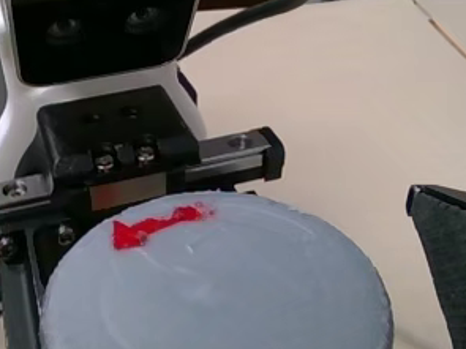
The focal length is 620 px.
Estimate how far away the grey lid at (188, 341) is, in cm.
8.2
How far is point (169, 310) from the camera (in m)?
0.083
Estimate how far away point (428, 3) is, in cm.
61.3
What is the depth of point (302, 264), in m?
0.089
